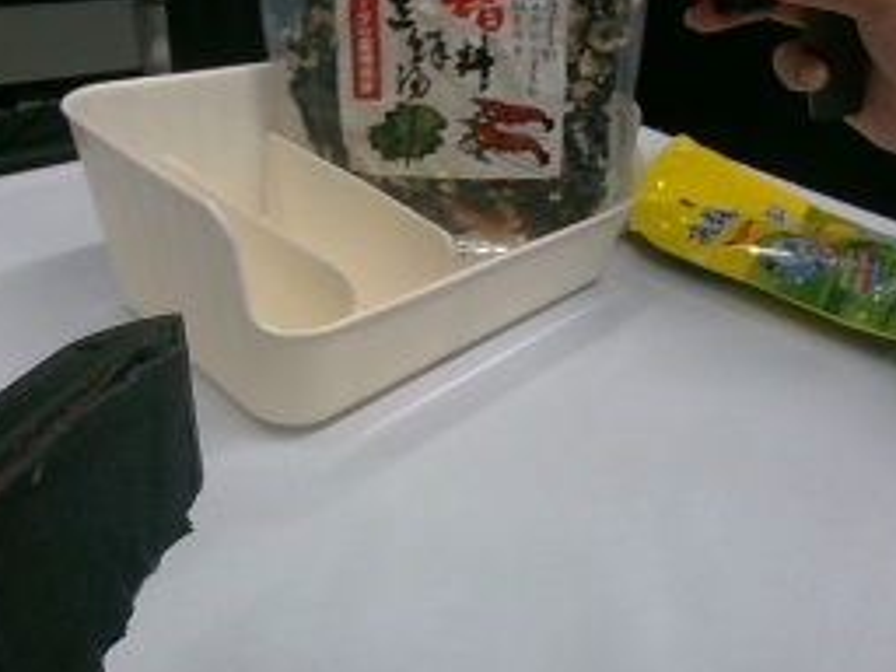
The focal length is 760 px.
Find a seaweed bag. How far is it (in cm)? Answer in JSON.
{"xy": [460, 64], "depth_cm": 33.5}
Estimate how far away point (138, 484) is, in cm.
7.3
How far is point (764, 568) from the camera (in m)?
0.26
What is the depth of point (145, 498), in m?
0.07
